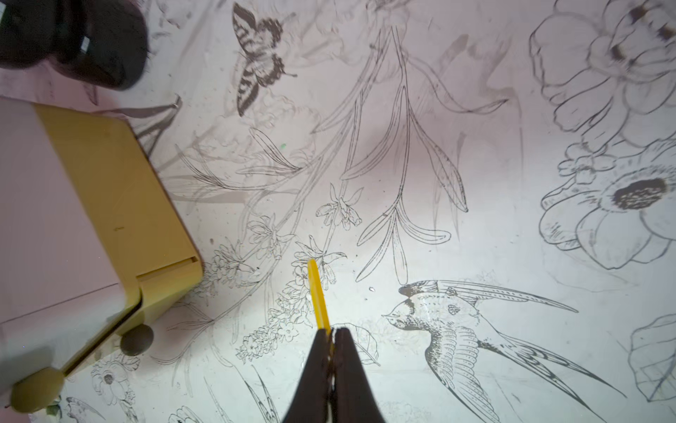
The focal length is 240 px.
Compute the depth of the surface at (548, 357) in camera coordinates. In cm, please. Looking through the camera, the surface at (548, 357) is about 16.0 centimeters away.
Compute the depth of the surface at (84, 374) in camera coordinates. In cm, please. Looking through the camera, the surface at (84, 374) is about 37.8 centimeters away.
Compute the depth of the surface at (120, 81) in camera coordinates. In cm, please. Looking through the camera, the surface at (120, 81) is about 25.8 centimeters away.
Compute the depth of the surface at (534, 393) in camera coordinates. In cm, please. Looking through the camera, the surface at (534, 393) is about 16.5 centimeters away.
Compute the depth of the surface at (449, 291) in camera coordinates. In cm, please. Looking through the camera, the surface at (449, 291) is about 17.7 centimeters away.
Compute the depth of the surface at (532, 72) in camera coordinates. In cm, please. Looking through the camera, the surface at (532, 72) is about 14.9 centimeters away.
